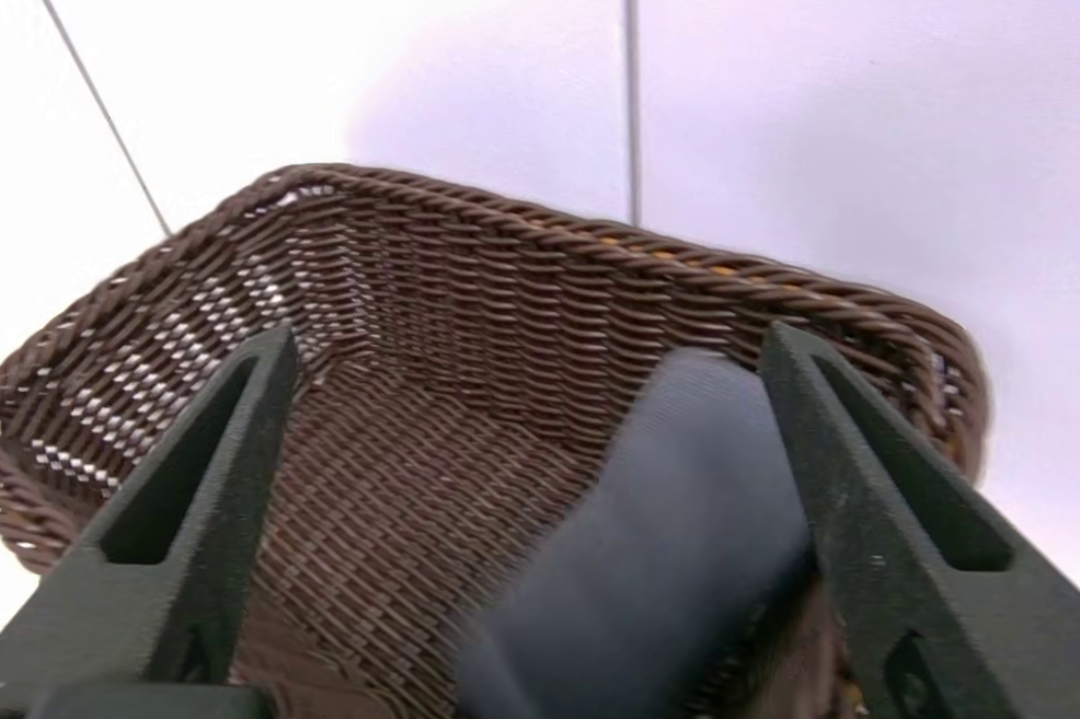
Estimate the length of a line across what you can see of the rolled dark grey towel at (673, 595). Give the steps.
Actual size ≈ 6.0 cm
Edge pixels: (566, 515), (734, 641)
Size in pixels = √((734 − 566)² + (641 − 515)²) = 210 px
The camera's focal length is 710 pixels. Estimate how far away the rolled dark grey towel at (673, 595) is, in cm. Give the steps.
Distance = focal length × actual size / size in pixels = 710 × 6.0 / 210 = 20.3 cm
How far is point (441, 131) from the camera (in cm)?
28.3
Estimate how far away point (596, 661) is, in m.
0.193
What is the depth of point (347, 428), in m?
0.335
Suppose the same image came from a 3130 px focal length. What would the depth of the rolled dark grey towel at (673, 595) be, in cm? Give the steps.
Distance = focal length × actual size / size in pixels = 3130 × 6.0 / 210 = 89.4 cm
